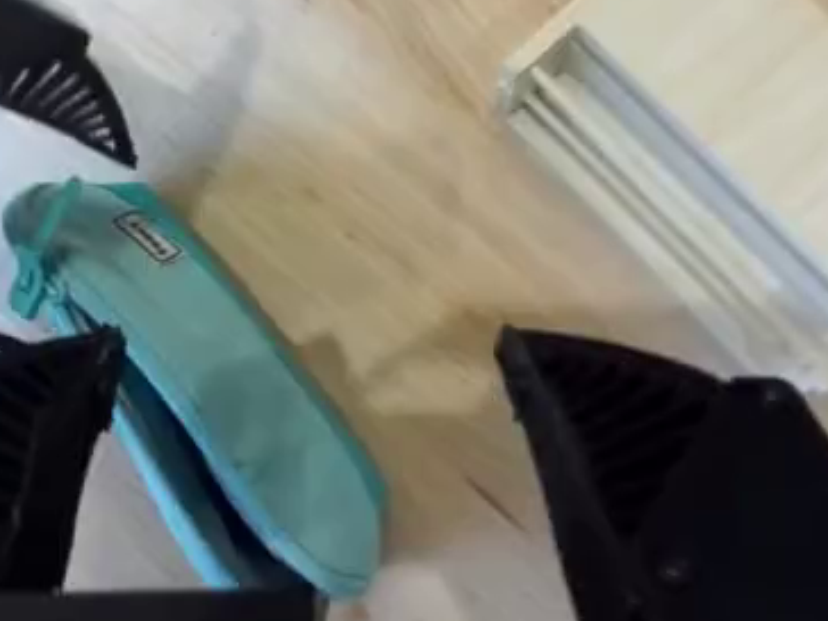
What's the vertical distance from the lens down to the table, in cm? 41.4 cm
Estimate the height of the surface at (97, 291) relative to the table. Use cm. 10.1 cm
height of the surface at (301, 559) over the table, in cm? 7.8 cm
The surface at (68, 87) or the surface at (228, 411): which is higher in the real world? the surface at (68, 87)
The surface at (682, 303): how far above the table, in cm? 0.0 cm
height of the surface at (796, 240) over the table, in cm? 5.7 cm
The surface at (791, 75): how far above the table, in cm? 5.4 cm
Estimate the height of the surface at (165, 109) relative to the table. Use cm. 0.0 cm
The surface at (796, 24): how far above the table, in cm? 5.2 cm
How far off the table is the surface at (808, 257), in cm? 5.4 cm
